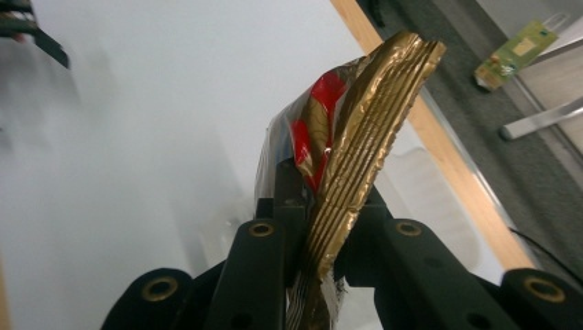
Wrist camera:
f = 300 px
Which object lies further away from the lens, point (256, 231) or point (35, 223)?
point (35, 223)

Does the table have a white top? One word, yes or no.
Yes

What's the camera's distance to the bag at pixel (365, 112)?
7.5 cm

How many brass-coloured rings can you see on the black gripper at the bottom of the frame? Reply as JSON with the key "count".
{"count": 4}

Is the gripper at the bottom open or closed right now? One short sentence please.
The gripper is closed on a shiny gold packet.

